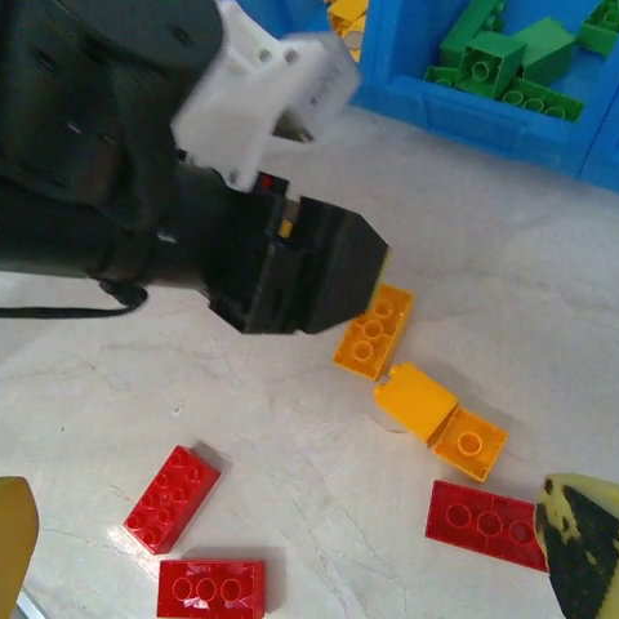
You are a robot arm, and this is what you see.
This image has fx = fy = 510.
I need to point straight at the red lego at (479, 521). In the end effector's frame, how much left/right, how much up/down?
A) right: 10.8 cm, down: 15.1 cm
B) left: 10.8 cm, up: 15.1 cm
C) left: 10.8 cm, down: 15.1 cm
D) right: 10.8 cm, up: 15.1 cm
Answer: A
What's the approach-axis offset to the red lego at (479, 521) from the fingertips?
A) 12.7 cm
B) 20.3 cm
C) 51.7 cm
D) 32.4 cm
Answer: A
